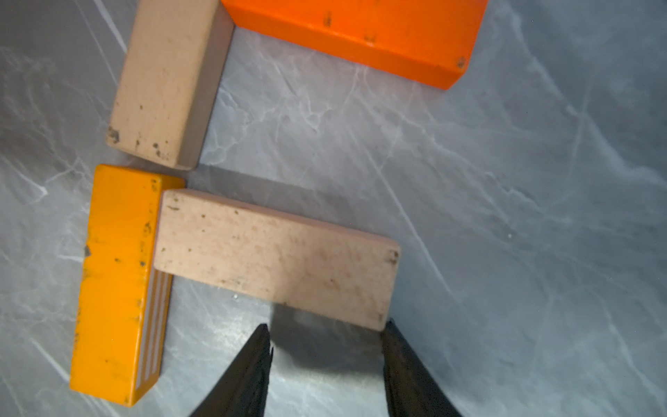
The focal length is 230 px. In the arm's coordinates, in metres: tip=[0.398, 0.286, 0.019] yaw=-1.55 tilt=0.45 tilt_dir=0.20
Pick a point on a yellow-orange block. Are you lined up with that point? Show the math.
Yellow-orange block: at (123, 297)
Going straight down, the gripper lands at: (328, 332)
Gap right in the picture ~ -0.079 m
Gap up in the picture ~ 0.016 m
Picture right, in the arm's axes = (cos(yaw), sin(yaw)) = (cos(-1.55), sin(-1.55)) = (0.021, -1.000)
Picture up, in the arm's axes = (-sin(yaw), cos(yaw)) = (1.000, 0.021)
Move = gap right * picture right + gap up * picture up = -0.079 * (0.021, -1.000) + 0.016 * (1.000, 0.021) = (0.014, 0.079) m
New position = tip + move = (0.398, 0.286) + (0.014, 0.079) = (0.412, 0.365) m
Distance to move = sqrt(0.014**2 + 0.079**2) = 0.080 m
Lined up (within 0.02 m)? 0.080 >= 0.02, so no
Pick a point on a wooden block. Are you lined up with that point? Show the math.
Wooden block: at (311, 265)
Going straight down, the gripper lands at: (328, 332)
Gap right in the picture ~ -0.004 m
Gap up in the picture ~ 0.030 m
Picture right, in the arm's axes = (cos(yaw), sin(yaw)) = (cos(-1.55), sin(-1.55)) = (0.021, -1.000)
Picture up, in the arm's axes = (-sin(yaw), cos(yaw)) = (1.000, 0.021)
Move = gap right * picture right + gap up * picture up = -0.004 * (0.021, -1.000) + 0.030 * (1.000, 0.021) = (0.030, 0.005) m
New position = tip + move = (0.398, 0.286) + (0.030, 0.005) = (0.428, 0.291) m
Distance to move = sqrt(0.030**2 + 0.005**2) = 0.030 m
Lined up (within 0.02 m)? 0.030 >= 0.02, so no
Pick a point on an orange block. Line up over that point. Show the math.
Orange block: at (413, 39)
Going straight down, the gripper lands at: (328, 332)
Gap right in the picture ~ 0.029 m
Gap up in the picture ~ 0.102 m
Picture right, in the arm's axes = (cos(yaw), sin(yaw)) = (cos(-1.55), sin(-1.55)) = (0.021, -1.000)
Picture up, in the arm's axes = (-sin(yaw), cos(yaw)) = (1.000, 0.021)
Move = gap right * picture right + gap up * picture up = 0.029 * (0.021, -1.000) + 0.102 * (1.000, 0.021) = (0.103, -0.027) m
New position = tip + move = (0.398, 0.286) + (0.103, -0.027) = (0.501, 0.259) m
Distance to move = sqrt(0.103**2 + (-0.027)**2) = 0.106 m
Already lined up (within 0.02 m)? 0.106 >= 0.02, so no
